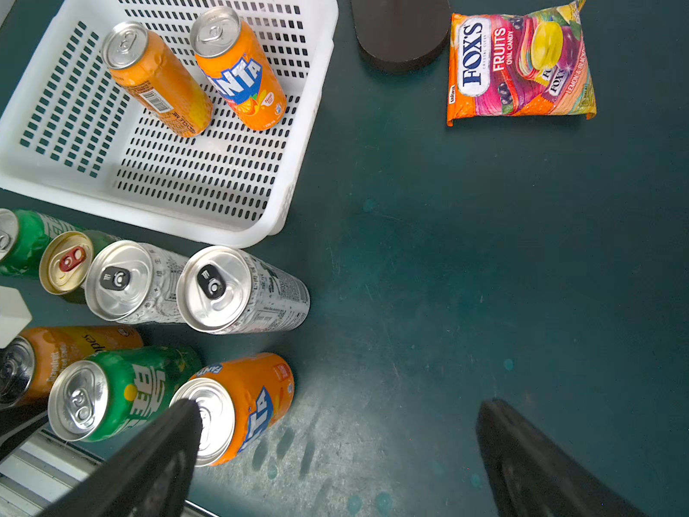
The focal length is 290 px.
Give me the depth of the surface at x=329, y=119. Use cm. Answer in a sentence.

Looking through the camera, the surface at x=329, y=119 is about 38.4 cm away.

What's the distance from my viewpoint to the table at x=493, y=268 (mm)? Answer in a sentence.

In this image, the depth of the table at x=493, y=268 is roughly 319 mm.

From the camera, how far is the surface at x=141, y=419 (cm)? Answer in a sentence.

The surface at x=141, y=419 lies at roughly 24.4 cm from the camera.

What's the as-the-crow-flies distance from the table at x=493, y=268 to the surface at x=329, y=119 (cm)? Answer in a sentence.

The distance from the table at x=493, y=268 to the surface at x=329, y=119 is 26.3 cm.

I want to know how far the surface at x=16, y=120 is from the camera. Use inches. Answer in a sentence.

From the lens, the surface at x=16, y=120 is about 12.0 in away.

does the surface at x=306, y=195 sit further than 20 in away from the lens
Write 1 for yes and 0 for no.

0

